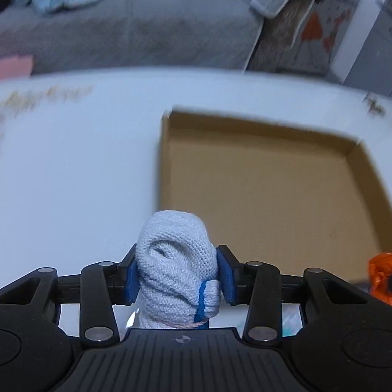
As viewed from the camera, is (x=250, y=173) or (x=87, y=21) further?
(x=87, y=21)

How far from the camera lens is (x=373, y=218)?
343 mm

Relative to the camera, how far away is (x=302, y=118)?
46.7cm

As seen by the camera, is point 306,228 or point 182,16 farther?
point 182,16

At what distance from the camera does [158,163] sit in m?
0.342

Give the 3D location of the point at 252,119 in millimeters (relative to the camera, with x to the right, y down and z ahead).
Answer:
(74, -101, 351)

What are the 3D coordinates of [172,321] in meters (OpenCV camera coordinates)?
(-0.010, 0.058, 0.118)

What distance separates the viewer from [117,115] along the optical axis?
0.376 meters

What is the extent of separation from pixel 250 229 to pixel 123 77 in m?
0.324

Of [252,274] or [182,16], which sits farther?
[182,16]

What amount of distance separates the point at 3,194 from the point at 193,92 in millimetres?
327

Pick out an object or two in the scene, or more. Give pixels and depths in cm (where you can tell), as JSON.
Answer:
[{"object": "grey sofa", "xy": [123, 22], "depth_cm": 73.1}, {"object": "white table", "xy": [53, 174], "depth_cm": 30.3}, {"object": "box", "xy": [168, 167]}]

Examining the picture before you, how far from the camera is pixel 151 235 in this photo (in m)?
0.127

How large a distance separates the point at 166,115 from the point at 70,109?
0.502ft

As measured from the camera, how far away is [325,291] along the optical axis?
8.4cm

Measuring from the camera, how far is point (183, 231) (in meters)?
0.127

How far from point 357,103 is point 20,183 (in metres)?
0.700

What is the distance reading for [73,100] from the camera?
375mm
